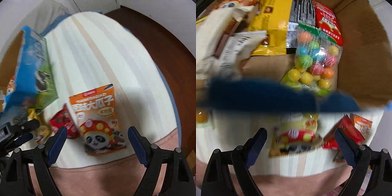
> What's the length of the vector from the cardboard box @ 367,53 to the red packet @ 351,130 in centimeters? Return JSON.
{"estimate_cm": 13.0}
> Given the orange bag @ 363,122 and the cardboard box @ 367,53, return the one farther from the camera. Return JSON.
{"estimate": "orange bag"}
> How far is the big yellow bag @ 272,25 from where the picture was taken in centimeters? Return JSON.
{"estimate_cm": 8.2}
> How distant is the spot at pixel 253,50 from the big yellow bag @ 272,25 in centimeters? Return JSON.
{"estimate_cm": 3.7}
